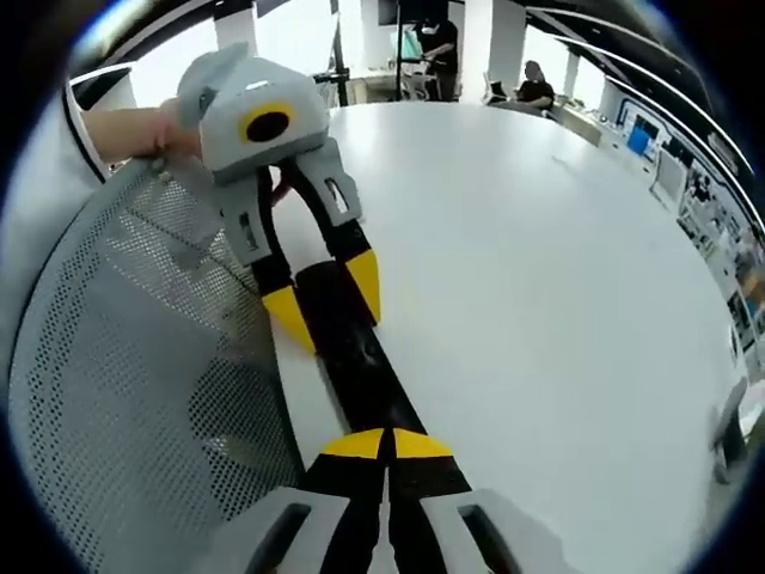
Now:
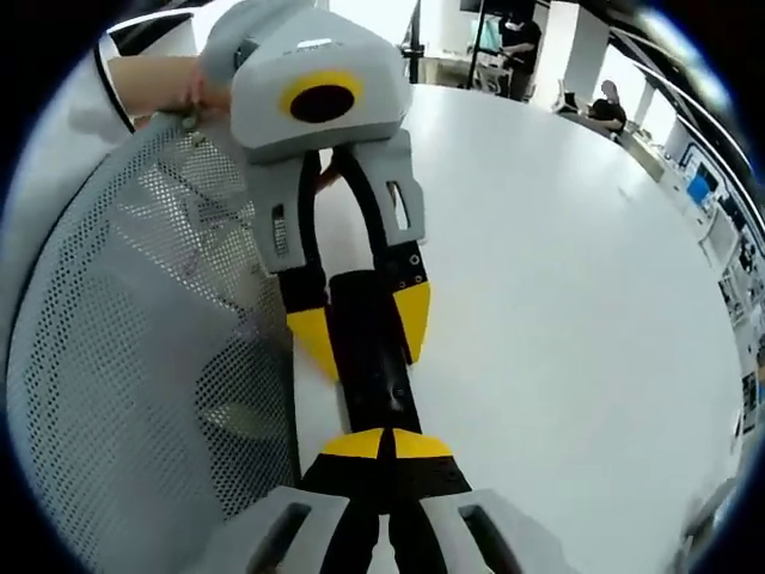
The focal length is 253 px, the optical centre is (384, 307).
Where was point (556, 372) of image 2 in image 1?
[520, 315]
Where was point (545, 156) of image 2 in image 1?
[478, 144]
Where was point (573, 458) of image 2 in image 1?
[563, 390]
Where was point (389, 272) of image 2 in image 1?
[339, 247]
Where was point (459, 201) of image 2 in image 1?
[401, 196]
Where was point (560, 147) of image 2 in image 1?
[492, 134]
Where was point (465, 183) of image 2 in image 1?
[404, 181]
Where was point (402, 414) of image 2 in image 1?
[382, 375]
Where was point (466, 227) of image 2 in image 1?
[410, 216]
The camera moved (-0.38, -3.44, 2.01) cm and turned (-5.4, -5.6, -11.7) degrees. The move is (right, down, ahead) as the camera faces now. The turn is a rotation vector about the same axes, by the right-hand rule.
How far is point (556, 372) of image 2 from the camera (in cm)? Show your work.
Same point in image 1: (520, 315)
Lens distortion: too large to triangulate
Estimated depth: about 15.1 cm
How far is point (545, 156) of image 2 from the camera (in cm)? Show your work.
Same point in image 1: (478, 144)
Lens distortion: too large to triangulate
Estimated depth: about 30.7 cm
